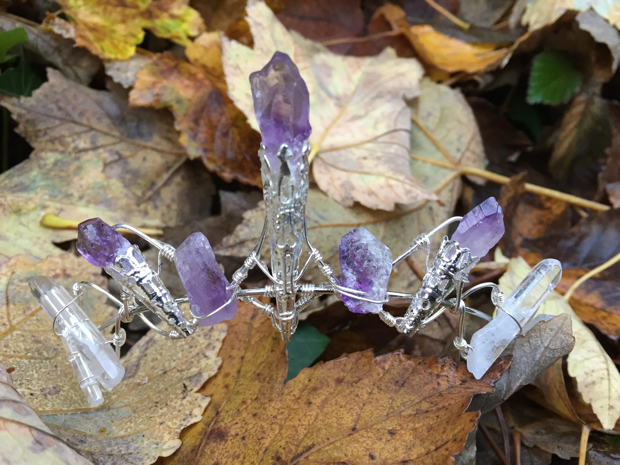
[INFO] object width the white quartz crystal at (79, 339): 1 centimetre.
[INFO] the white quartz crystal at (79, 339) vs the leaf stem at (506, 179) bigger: The leaf stem.
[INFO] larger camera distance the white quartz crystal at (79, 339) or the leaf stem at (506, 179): The leaf stem.
